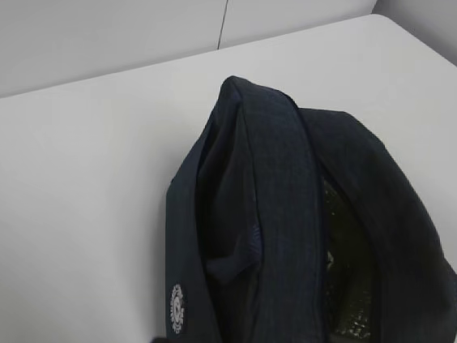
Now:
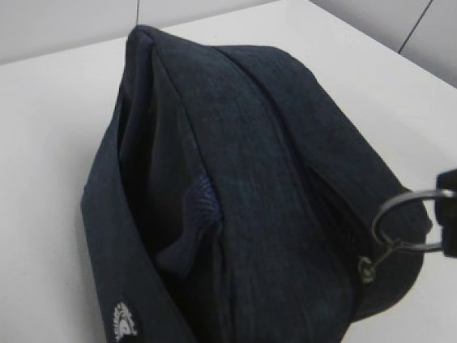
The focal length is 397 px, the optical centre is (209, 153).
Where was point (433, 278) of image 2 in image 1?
out of view
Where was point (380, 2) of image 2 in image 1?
out of view
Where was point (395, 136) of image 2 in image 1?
out of view
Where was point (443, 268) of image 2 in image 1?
out of view
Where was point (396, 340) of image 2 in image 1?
out of view
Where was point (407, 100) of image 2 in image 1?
out of view
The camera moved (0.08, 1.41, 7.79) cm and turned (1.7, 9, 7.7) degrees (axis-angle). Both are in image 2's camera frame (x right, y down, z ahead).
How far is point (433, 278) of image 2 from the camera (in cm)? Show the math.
In image 1: out of view, so can't triangulate
Depth by eye ≈ 38.3 cm
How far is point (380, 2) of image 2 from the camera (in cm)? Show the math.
In image 1: out of view, so can't triangulate
Depth by eye ≈ 69.3 cm
